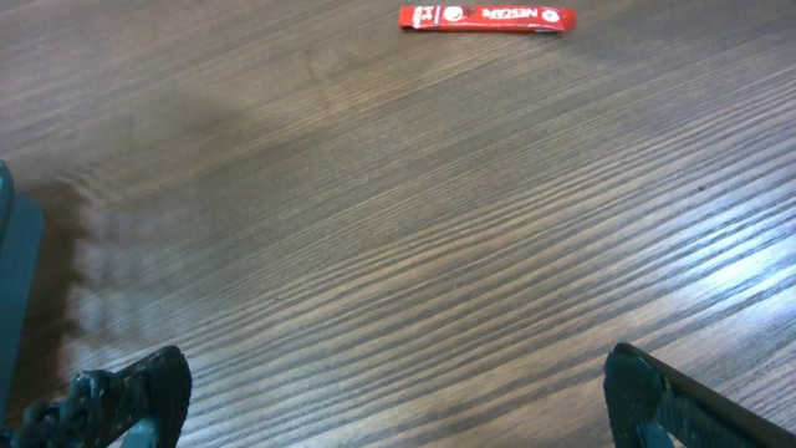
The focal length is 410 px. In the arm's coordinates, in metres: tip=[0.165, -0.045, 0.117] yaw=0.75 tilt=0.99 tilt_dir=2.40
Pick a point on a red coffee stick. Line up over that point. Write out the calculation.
Red coffee stick: at (515, 19)
Spot straight below the gripper: (425, 418)
Error right in the picture ≈ 0.088 m
Error up in the picture ≈ 0.314 m
Picture right, in the arm's axes = (cos(yaw), sin(yaw)) = (cos(0.75), sin(0.75)) = (0.732, 0.682)
Picture up, in the arm's axes = (-sin(yaw), cos(yaw)) = (-0.682, 0.732)
Move = error right × picture right + error up × picture up = 0.088 × (0.732, 0.682) + 0.314 × (-0.682, 0.732) = (-0.150, 0.290) m
New position = tip + move = (0.165, -0.045) + (-0.150, 0.290) = (0.015, 0.245) m
Distance to move = √((-0.150)² + 0.290²) = 0.326 m
Lined up already (within 0.02 m)? 0.326 ≥ 0.02, so no
